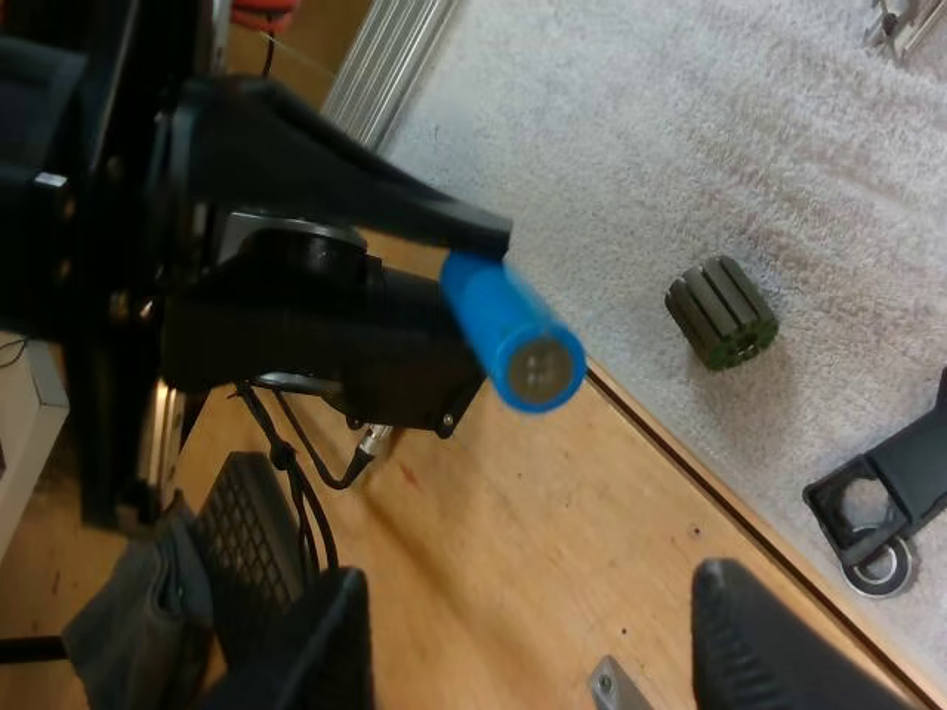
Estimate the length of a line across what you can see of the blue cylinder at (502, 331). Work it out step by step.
Real size ≈ 1.7 cm
Edge pixels: (478, 354), (541, 298)
Size in the image = √((541 - 478)² + (354 - 298)²) = 84 px
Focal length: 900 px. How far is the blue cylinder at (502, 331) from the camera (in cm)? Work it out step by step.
Distance from the camera = focal length × real size / size in the image = 900 × 1.7 / 84 = 18.2 cm
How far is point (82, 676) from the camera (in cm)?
77.3
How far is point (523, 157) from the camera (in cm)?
58.1
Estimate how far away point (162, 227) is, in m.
0.204
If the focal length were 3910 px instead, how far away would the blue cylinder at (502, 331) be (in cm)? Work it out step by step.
Distance from the camera = focal length × real size / size in the image = 3910 × 1.7 / 84 = 79.1 cm
